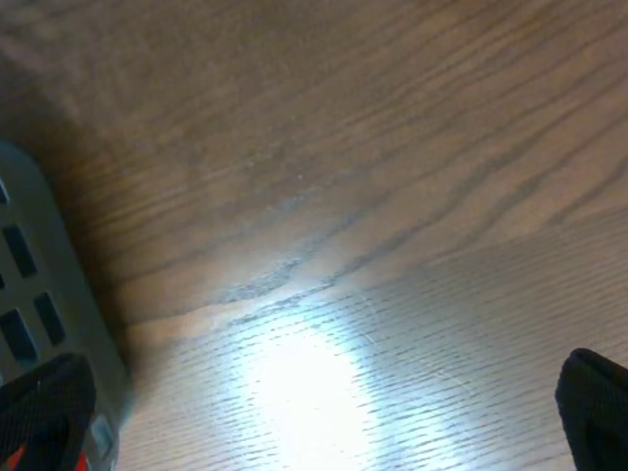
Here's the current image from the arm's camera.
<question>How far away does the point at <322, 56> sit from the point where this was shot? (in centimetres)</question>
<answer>It's 21.9cm away.</answer>
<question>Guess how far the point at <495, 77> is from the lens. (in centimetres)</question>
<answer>21.2cm, roughly.</answer>
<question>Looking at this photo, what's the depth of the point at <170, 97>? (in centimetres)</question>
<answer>It's about 23.2cm away.</answer>
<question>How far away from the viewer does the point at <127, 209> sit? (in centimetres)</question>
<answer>The camera is 25.0cm from the point at <127, 209>.</answer>
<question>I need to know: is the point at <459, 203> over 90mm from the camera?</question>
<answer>yes</answer>
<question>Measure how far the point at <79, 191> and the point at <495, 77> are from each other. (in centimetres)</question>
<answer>Around 23.9cm.</answer>
